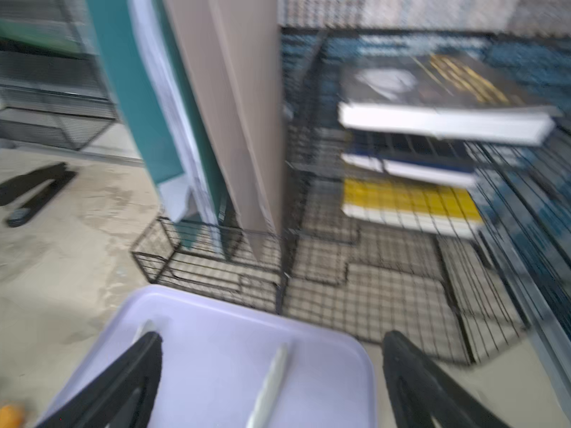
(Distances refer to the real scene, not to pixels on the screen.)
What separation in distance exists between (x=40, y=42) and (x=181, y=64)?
0.352 metres

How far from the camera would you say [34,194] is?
0.441 m

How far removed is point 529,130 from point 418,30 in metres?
0.238

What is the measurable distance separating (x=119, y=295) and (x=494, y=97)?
46.7cm

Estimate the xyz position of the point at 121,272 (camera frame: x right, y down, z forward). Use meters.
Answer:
(-0.248, 0.082, 0.350)

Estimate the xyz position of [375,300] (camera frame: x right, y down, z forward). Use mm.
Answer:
(119, 109, 332)

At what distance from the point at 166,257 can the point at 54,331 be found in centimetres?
15.0

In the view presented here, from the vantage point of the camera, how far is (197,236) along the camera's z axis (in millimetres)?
390

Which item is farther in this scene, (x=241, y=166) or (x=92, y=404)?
(x=241, y=166)

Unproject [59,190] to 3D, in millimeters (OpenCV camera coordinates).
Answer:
(-473, -46, 476)

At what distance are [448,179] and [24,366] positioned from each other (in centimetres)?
50.2

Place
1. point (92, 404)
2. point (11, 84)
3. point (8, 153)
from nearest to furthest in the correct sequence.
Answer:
1. point (92, 404)
2. point (11, 84)
3. point (8, 153)

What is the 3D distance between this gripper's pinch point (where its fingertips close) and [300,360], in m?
0.209

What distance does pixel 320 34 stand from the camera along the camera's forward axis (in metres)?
0.365

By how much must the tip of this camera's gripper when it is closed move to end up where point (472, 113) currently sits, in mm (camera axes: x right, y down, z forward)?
(148, -122, 97)

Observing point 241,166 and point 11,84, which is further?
point 11,84

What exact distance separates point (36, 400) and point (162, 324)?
0.130 m

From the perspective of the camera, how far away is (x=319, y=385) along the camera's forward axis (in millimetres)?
260

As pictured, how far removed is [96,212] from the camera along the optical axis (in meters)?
0.438

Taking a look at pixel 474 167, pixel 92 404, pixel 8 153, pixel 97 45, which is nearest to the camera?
pixel 92 404

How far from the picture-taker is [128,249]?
1.249ft

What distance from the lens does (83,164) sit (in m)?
0.553

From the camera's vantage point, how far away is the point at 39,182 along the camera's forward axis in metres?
0.441

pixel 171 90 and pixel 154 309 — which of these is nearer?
pixel 171 90

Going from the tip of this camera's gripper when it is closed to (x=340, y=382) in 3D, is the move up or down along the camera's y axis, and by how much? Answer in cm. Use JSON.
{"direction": "down", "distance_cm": 11.8}

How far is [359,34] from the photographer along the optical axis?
0.358m

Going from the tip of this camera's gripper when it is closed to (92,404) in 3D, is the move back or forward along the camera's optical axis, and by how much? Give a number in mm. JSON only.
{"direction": "back", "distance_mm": 36}
